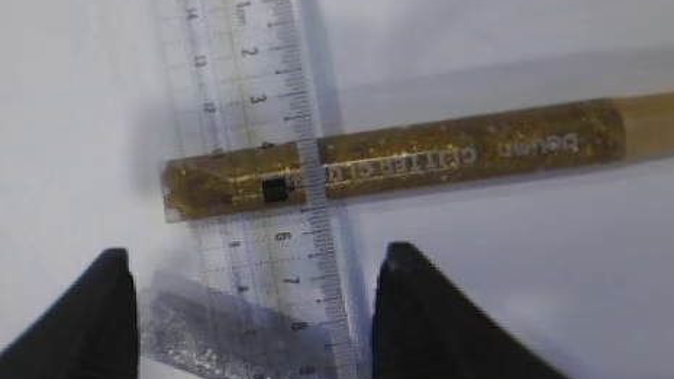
The gold glue seen at (400, 160) is located 46 mm from the end effector's fingertips.
For the jaws to reach the silver glitter glue seen at (234, 340), they need to travel 3 mm to the left, 38 mm down and 24 mm forward.
